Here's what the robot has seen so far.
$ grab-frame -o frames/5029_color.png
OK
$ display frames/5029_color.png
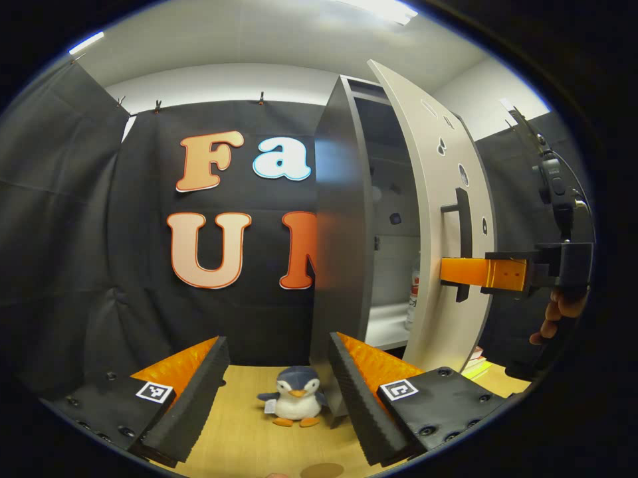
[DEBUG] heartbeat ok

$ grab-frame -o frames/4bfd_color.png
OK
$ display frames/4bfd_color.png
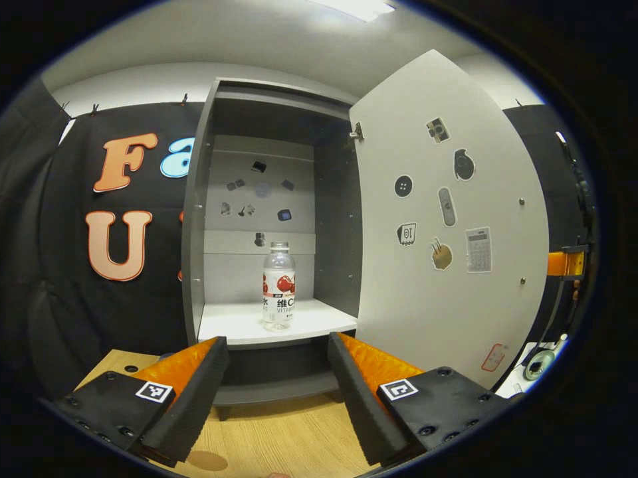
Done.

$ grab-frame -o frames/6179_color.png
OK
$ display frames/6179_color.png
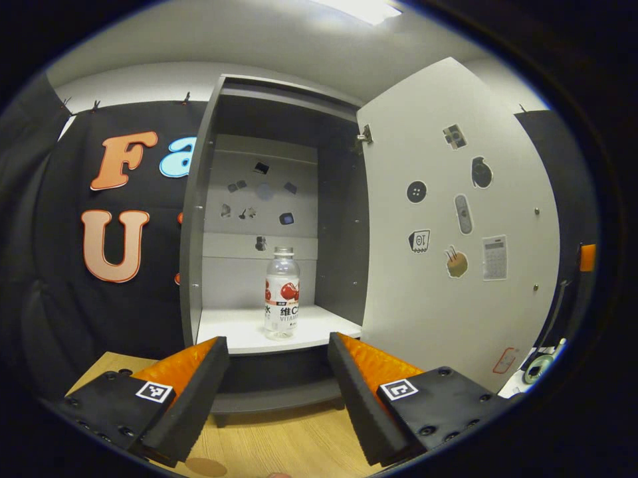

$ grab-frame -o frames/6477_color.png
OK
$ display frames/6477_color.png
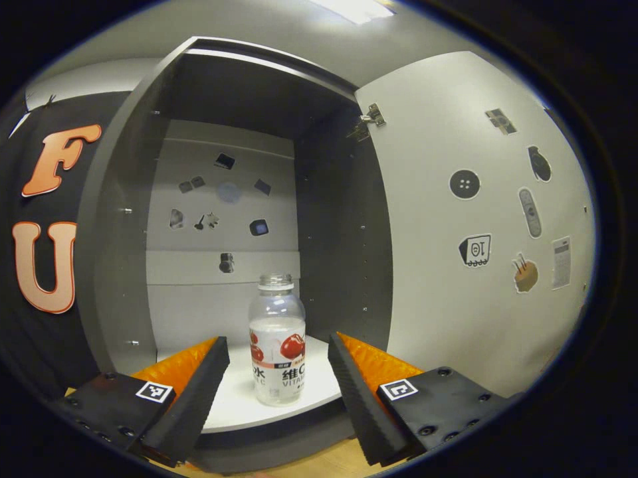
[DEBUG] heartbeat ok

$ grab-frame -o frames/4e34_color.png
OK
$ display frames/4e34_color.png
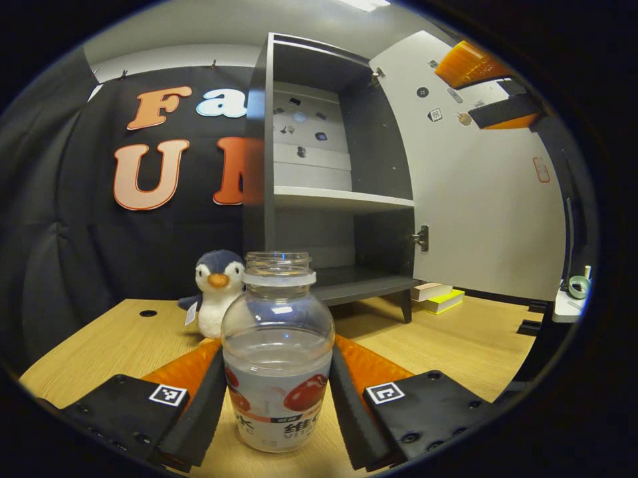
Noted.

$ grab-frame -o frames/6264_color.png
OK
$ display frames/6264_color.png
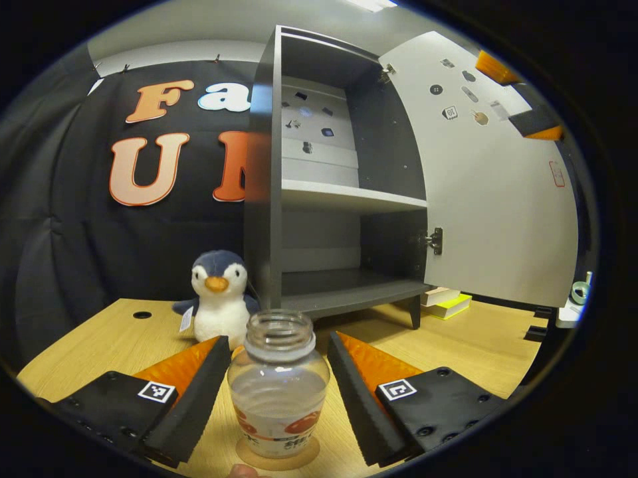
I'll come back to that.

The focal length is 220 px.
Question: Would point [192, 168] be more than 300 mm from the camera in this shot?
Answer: yep

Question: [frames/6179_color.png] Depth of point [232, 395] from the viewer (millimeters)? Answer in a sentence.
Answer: The range from the camera to point [232, 395] is 331 mm.

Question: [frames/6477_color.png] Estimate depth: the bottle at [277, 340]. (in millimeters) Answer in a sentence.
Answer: Relative to the camera, the bottle at [277, 340] sits at a depth of 191 mm.

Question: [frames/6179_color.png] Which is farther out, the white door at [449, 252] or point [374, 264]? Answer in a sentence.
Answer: For the white door at [449, 252] versus point [374, 264], the deeper object is point [374, 264].

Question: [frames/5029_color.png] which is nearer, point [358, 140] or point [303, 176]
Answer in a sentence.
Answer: Of point [358, 140] and point [303, 176], nearest the camera position is point [358, 140].

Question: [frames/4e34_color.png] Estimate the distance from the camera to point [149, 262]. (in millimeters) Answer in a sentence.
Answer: The estimated depth of point [149, 262] from the camera is 551 mm.

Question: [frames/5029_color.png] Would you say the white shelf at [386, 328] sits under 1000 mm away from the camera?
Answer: yep

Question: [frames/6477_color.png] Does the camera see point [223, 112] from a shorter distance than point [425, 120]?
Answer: nope

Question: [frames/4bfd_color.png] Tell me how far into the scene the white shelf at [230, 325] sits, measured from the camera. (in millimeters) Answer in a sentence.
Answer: The range from the camera to the white shelf at [230, 325] is 366 mm.

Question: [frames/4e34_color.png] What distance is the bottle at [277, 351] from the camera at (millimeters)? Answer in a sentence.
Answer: Judging by eye, the bottle at [277, 351] is 86 mm from the camera.

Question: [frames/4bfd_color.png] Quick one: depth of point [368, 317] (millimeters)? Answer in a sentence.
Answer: Measured from the camera, point [368, 317] is 400 mm away.

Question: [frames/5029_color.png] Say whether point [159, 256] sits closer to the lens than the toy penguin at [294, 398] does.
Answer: nope

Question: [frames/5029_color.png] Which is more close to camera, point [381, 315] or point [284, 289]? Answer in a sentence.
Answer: In the depth comparison of point [381, 315] and point [284, 289], the closer one is point [381, 315].

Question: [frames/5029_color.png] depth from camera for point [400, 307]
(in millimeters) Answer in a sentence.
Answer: The distance between the lens and point [400, 307] is 568 mm.

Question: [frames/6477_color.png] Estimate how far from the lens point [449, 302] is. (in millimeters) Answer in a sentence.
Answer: Along the camera's viewing axis, point [449, 302] is 221 mm out.

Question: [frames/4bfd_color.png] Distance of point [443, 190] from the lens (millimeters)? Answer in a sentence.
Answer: Looking through the camera, point [443, 190] is about 267 mm away.

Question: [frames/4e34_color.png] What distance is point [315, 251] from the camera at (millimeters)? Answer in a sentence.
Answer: Point [315, 251] is at a depth of 629 mm.

